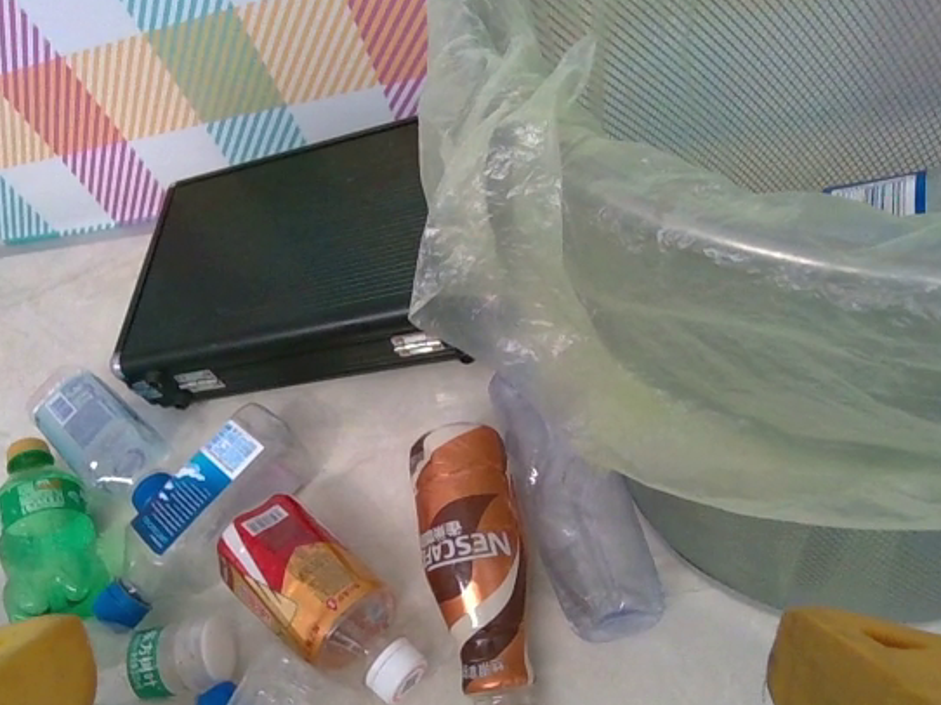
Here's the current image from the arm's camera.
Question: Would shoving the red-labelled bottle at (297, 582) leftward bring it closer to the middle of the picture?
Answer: no

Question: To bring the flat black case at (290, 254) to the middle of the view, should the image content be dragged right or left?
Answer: right

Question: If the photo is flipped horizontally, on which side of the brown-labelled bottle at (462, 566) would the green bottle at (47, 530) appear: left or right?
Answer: right

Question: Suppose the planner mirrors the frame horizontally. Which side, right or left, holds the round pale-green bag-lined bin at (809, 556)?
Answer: left

